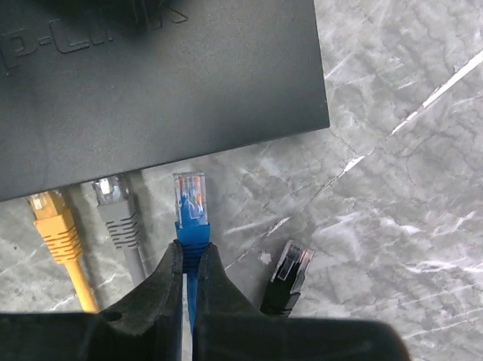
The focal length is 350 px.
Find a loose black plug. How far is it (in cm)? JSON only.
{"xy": [288, 273], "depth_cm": 15.4}
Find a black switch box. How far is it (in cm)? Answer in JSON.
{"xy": [128, 79], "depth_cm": 11.8}
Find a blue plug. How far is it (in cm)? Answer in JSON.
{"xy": [190, 197], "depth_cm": 13.3}
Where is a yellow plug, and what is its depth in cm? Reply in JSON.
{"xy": [49, 216], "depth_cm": 14.3}
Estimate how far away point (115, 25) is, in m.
0.11
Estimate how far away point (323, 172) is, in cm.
14.9
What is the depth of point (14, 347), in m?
0.03
